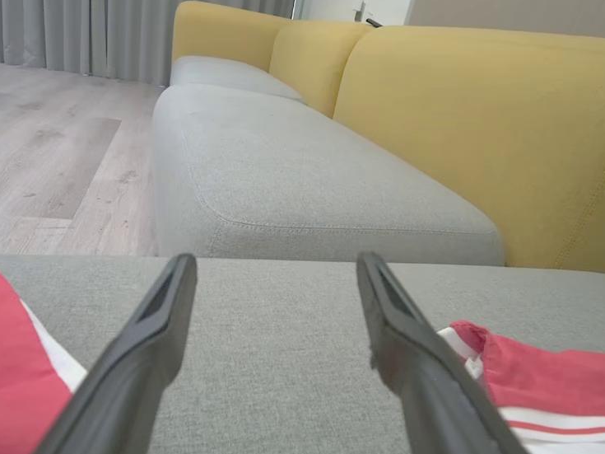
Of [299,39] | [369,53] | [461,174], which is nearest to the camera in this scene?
[461,174]

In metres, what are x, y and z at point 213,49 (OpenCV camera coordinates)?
(-0.589, -1.173, 2.617)

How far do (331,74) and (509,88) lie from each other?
37.54 inches

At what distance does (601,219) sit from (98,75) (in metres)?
3.551

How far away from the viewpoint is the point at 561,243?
2.312ft

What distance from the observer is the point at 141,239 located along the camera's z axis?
105.5 centimetres

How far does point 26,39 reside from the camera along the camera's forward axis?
292.6cm

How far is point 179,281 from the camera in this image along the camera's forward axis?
8.7cm

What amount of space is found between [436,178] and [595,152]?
0.366 meters

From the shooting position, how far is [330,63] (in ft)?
5.451

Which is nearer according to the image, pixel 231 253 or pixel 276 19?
pixel 231 253

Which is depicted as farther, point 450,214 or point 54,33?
point 54,33

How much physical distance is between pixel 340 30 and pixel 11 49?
109.29 inches

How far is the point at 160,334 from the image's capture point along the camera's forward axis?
75mm

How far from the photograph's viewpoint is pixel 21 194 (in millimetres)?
1144

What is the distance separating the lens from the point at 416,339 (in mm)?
77

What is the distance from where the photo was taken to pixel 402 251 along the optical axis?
0.626 meters

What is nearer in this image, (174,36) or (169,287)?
(169,287)

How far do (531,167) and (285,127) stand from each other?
1.683ft

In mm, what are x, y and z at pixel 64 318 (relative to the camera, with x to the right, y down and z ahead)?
(-151, 58, 242)

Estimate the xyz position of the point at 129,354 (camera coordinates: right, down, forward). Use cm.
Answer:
(-3.1, 2.3, 7.0)

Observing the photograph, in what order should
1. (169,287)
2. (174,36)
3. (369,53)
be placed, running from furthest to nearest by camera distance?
(174,36), (369,53), (169,287)

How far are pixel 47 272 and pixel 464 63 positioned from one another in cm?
97.0
